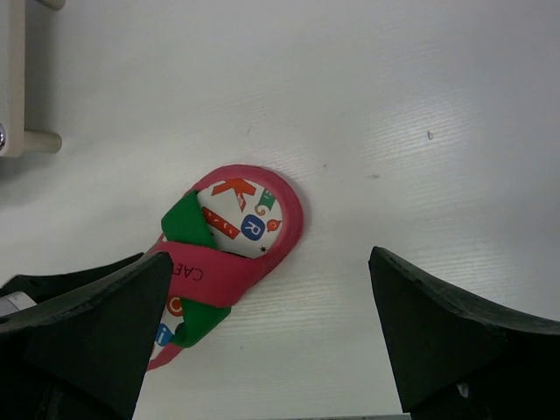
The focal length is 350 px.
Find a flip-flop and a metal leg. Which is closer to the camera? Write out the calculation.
Flip-flop: pixel (234, 227), depth ~ 30.8 cm
Metal leg: pixel (45, 142), depth ~ 38.0 cm
Comparison: 30.8 < 38.0
Closer: flip-flop
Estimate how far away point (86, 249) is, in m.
0.40
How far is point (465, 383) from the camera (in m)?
0.07
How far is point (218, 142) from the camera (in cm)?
34.2
